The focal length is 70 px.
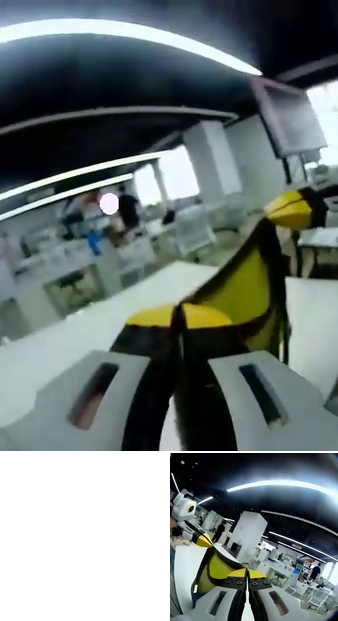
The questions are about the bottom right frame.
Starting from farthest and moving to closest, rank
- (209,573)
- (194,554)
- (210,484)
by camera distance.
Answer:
1. (210,484)
2. (194,554)
3. (209,573)

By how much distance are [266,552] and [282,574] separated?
138.3cm

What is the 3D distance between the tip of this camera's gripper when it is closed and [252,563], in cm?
392.9

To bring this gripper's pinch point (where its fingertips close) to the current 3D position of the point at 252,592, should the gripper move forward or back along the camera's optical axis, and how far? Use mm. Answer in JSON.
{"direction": "back", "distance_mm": 72}

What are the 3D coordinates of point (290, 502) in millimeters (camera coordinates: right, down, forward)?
(1212, -1131, 2038)

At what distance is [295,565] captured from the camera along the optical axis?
15.413 ft

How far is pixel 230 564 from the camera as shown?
0.15m

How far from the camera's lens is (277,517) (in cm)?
324.3

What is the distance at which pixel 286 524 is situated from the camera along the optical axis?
11.463 ft

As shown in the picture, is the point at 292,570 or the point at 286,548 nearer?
the point at 292,570

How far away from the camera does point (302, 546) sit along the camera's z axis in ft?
16.30

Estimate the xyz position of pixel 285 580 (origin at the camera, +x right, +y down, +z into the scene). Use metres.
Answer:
(1.511, 2.026, 2.862)

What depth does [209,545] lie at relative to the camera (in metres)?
0.19

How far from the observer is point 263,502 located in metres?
2.71

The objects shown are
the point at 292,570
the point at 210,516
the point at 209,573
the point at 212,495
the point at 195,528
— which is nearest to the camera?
the point at 209,573

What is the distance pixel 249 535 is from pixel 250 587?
126.47 inches

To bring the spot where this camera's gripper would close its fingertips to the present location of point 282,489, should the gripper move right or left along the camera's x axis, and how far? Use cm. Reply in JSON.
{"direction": "right", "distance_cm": 85.1}

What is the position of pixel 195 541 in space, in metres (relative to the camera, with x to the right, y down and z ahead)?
(-0.161, 0.011, 0.159)

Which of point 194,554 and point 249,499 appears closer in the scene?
point 194,554

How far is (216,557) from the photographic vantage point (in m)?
0.17

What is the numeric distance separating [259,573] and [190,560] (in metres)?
0.88

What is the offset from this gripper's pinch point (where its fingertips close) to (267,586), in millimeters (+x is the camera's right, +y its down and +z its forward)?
(15, -5, -65)

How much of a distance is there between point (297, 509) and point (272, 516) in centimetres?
143.3

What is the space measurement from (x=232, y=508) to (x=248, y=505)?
1437 mm

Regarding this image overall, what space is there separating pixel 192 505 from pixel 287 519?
11.378 feet

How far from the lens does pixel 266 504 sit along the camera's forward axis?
2.79 meters

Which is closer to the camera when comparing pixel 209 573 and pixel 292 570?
pixel 209 573
